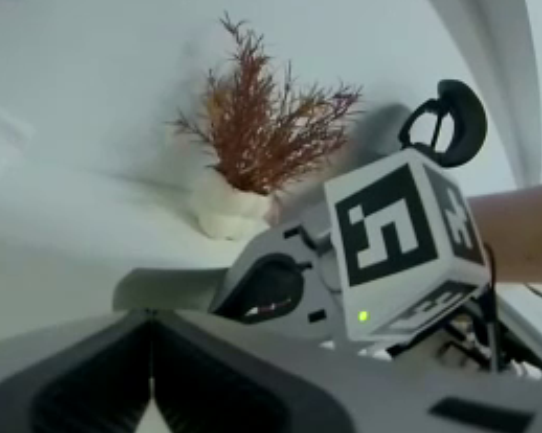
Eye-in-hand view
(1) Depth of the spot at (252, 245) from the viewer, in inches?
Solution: It's roughly 10.6 inches from the lens.
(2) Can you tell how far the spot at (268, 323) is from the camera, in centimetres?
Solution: About 23.7 centimetres.
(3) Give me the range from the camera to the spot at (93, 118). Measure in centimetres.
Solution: About 34.6 centimetres.
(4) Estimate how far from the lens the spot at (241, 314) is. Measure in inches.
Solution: 10.5 inches.
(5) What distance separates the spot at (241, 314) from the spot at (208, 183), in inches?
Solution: I'd say 7.9 inches.
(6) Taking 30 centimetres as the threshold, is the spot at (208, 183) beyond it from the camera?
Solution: yes
